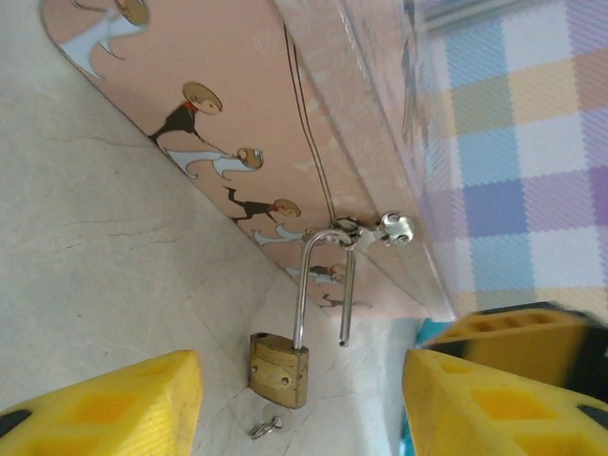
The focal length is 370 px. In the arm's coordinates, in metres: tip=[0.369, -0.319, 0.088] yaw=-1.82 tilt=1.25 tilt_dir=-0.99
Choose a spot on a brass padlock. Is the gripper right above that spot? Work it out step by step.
Brass padlock: pixel (277, 358)
Going straight down, the gripper lands at: (122, 367)
Error right in the picture ≈ 0.061 m
Error up in the picture ≈ 0.002 m
Picture right, in the arm's axes = (cos(yaw), sin(yaw)) = (cos(-1.82), sin(-1.82)) = (-0.247, -0.969)
Picture up, in the arm's axes = (-sin(yaw), cos(yaw)) = (0.969, -0.247)
Move = error right × picture right + error up × picture up = 0.061 × (-0.247, -0.969) + 0.002 × (0.969, -0.247) = (-0.013, -0.060) m
New position = tip + move = (0.369, -0.319) + (-0.013, -0.060) = (0.356, -0.379) m
Distance to move = √((-0.013)² + (-0.060)²) = 0.061 m
Lined up (within 0.02 m)? 0.061 ≥ 0.02, so no
